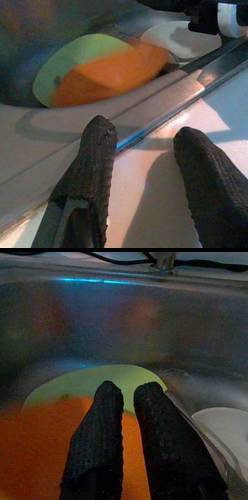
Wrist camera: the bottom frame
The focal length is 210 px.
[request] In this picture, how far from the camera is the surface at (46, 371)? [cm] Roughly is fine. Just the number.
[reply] 34
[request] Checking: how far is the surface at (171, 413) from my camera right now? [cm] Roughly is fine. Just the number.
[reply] 7
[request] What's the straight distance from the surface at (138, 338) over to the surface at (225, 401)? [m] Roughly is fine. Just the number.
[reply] 0.17
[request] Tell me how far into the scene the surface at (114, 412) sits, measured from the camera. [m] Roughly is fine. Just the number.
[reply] 0.08
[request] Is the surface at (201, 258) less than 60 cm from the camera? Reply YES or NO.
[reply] YES
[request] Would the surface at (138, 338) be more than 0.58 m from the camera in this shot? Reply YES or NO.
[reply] NO
